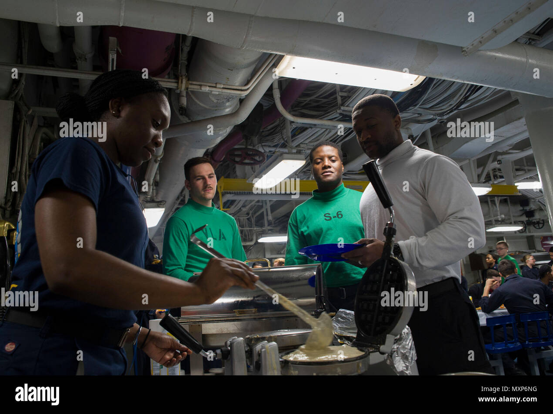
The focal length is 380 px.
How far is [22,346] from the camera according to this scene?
0.84m

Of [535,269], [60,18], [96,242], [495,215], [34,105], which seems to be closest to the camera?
[96,242]

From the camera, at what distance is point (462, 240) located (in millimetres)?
1358

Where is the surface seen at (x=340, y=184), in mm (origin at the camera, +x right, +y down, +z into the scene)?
(449, -158, 2653)

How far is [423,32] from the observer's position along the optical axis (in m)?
2.37

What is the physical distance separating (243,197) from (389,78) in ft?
13.6

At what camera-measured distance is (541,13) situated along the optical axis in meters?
2.32

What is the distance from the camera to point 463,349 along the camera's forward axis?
1.30 meters

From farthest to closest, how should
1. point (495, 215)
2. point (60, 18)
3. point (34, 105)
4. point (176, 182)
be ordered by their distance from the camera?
1. point (495, 215)
2. point (176, 182)
3. point (34, 105)
4. point (60, 18)

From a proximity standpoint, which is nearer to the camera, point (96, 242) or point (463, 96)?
point (96, 242)

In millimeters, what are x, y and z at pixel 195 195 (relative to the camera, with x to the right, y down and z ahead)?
(-611, -84, 2833)

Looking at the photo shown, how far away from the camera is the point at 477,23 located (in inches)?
91.7

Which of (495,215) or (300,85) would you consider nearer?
(300,85)

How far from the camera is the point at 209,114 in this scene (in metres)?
3.65

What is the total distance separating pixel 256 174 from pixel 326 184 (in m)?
2.92

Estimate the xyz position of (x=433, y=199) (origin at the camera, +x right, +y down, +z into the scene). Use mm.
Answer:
(633, -31, 1518)

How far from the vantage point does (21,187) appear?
113 inches

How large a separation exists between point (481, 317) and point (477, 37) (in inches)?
159

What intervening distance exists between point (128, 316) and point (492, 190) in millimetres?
7937

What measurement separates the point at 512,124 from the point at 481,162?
12.1ft

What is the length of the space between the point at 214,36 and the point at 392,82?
1.46 meters

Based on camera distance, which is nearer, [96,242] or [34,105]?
[96,242]

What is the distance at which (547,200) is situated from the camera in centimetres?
370
